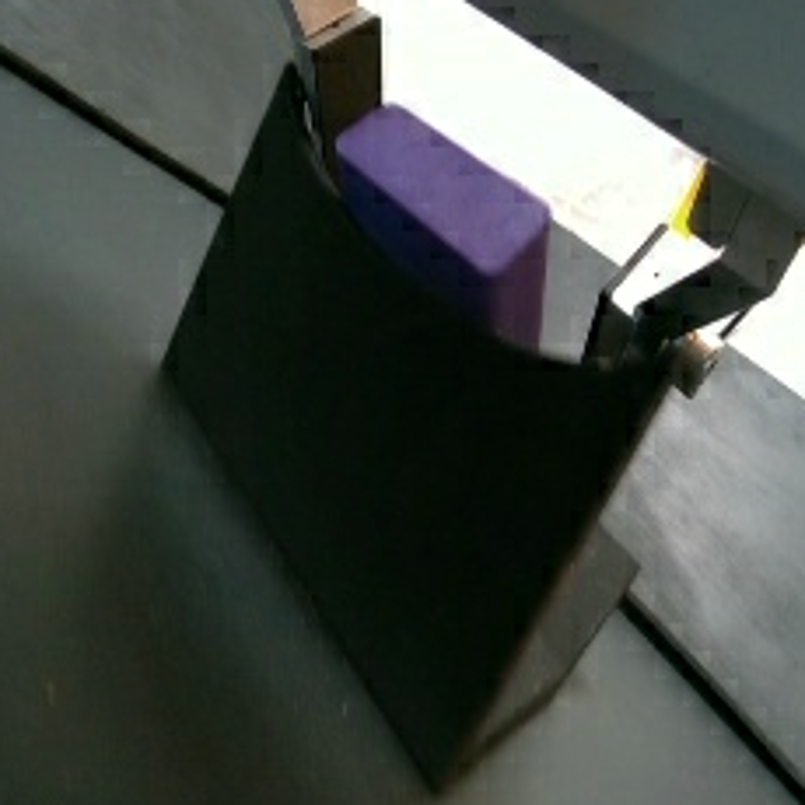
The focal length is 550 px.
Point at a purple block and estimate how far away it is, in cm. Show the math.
Location: (474, 236)
Edges: (340, 141), (543, 285)
Size in the image = sqrt((543 - 340)^2 + (285 - 141)^2) = 249 px
Real size ≈ 5.5 cm
Distance = focal length * real size / size in the image = 550 * 5.5 / 249 = 12.1 cm
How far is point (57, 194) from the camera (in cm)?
21.2
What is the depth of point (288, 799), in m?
0.08
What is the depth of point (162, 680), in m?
0.08
